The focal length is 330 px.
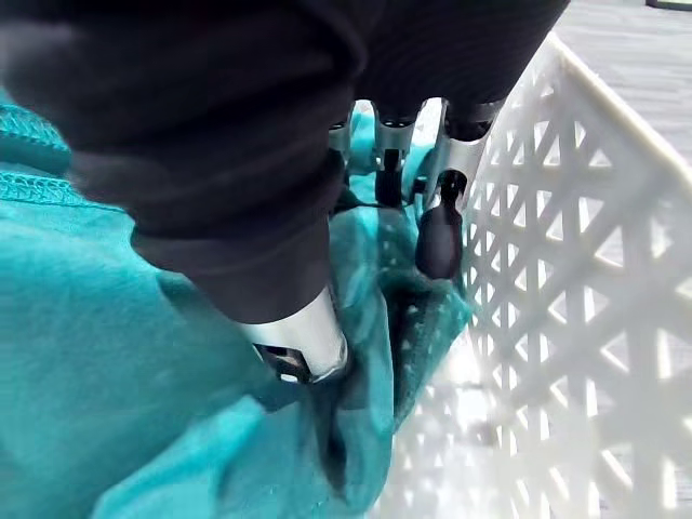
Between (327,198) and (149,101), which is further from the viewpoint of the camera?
(327,198)

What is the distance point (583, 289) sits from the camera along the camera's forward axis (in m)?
0.09

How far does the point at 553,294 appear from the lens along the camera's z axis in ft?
0.32

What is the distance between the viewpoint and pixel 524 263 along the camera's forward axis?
109 mm

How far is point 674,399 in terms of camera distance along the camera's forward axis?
0.198ft

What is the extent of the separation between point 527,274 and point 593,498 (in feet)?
0.21

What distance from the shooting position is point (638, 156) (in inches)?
2.63

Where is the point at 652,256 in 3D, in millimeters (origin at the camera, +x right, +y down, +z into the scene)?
(63, -3, 65)

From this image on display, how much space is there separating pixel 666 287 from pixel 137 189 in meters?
0.10

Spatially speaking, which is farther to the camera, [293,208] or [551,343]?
[551,343]

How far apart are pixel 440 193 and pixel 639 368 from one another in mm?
73

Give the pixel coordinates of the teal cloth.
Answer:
(107, 323)

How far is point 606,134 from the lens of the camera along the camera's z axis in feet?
0.24

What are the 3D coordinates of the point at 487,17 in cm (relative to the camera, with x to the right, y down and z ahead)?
(2.8, -4.8, 6.2)

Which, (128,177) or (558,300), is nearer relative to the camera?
(128,177)

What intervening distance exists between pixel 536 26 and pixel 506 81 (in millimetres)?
16

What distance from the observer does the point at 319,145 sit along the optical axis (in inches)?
2.27

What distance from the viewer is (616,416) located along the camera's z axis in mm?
75
